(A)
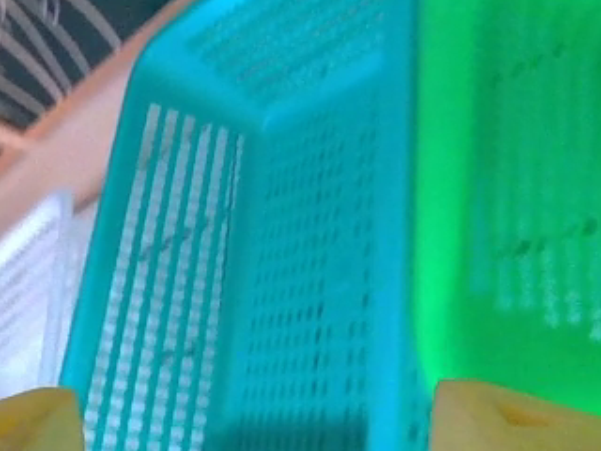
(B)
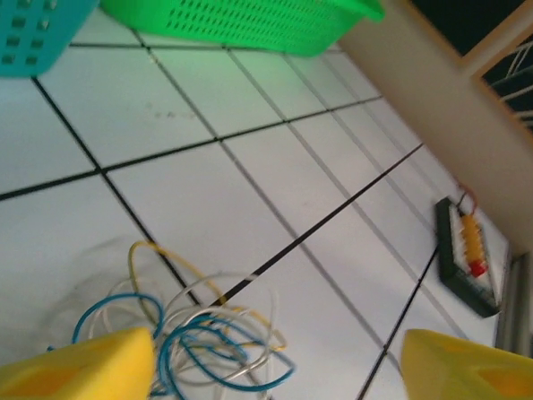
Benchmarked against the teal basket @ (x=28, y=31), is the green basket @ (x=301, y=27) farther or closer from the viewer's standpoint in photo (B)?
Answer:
Farther.
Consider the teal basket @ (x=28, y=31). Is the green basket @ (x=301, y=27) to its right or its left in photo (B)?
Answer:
Right.
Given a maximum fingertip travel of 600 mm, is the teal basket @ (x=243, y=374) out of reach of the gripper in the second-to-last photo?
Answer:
No.
